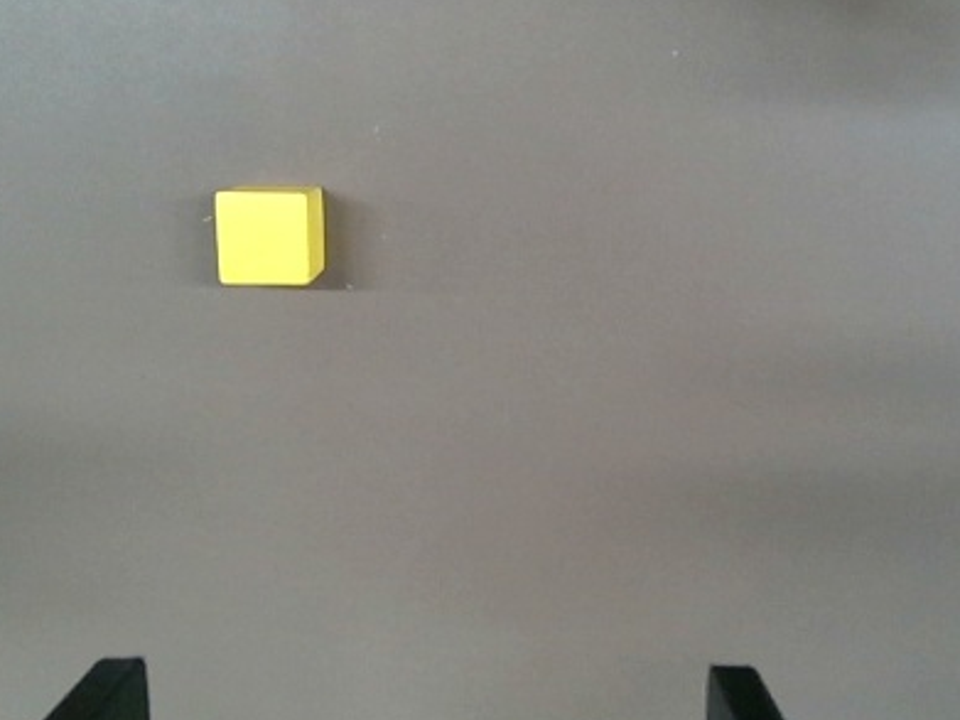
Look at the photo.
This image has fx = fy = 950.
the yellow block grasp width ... 2 in
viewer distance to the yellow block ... 20 in
